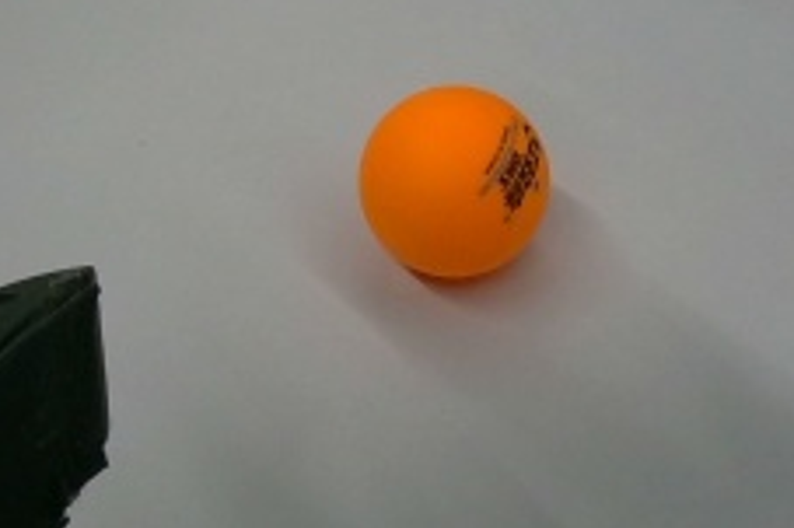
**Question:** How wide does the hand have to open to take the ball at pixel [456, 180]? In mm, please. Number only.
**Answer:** 38

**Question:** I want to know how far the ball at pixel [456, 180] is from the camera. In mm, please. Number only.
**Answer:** 141

